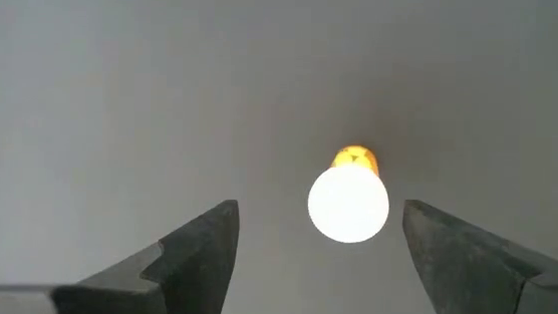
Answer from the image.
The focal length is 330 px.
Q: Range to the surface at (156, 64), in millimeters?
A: I'd estimate 184 mm.
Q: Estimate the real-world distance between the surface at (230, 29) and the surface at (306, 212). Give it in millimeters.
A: 104 mm or so.
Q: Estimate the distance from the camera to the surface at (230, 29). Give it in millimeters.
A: I'd estimate 169 mm.
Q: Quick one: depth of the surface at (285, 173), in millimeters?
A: Approximately 177 mm.
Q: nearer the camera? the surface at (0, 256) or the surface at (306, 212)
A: the surface at (306, 212)
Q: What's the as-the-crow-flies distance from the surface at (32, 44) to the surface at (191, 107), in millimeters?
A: I'd say 109 mm.
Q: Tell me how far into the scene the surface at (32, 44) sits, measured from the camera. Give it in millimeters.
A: 203 mm.
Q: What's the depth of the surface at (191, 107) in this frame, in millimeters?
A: I'd estimate 184 mm.
